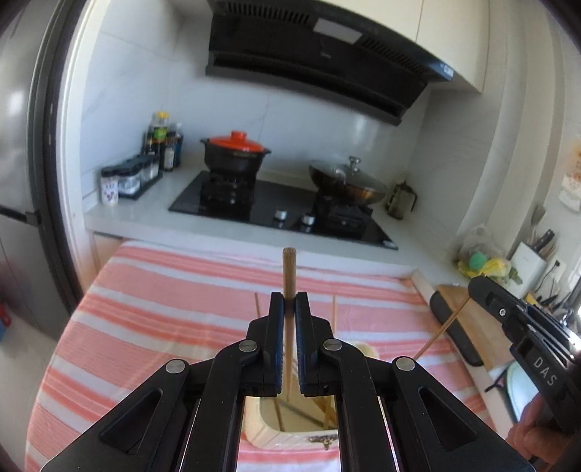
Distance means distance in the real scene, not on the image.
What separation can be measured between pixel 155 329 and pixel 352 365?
0.394 meters

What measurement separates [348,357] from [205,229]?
0.555 m

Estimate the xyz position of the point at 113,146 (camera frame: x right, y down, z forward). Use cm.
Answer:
(-55.9, -28.9, 54.7)

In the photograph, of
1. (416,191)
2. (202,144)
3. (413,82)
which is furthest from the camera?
(416,191)

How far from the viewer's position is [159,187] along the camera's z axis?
0.720 m

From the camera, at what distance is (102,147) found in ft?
1.599

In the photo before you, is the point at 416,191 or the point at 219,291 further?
the point at 416,191

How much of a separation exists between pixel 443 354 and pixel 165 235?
759 millimetres

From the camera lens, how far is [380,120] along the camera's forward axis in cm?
99.0

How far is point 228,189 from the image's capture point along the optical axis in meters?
0.752

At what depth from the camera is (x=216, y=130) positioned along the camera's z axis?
3.060ft

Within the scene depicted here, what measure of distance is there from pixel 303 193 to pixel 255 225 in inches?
16.20

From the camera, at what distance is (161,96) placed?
2.541 feet

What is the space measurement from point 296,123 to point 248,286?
0.779 m

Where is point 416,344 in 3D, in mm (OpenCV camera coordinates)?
(302, 257, 457)

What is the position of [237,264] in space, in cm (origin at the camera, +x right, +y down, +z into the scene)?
(-13.0, 7.0, 56.1)

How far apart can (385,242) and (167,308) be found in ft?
2.313

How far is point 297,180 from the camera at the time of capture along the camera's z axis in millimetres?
1089

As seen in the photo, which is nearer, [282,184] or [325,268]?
[325,268]

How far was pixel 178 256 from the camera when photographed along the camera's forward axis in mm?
522

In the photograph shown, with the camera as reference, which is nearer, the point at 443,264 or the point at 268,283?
the point at 268,283

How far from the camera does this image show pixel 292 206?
841 millimetres

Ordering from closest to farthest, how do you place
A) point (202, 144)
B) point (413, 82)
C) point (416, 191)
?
point (413, 82) < point (202, 144) < point (416, 191)
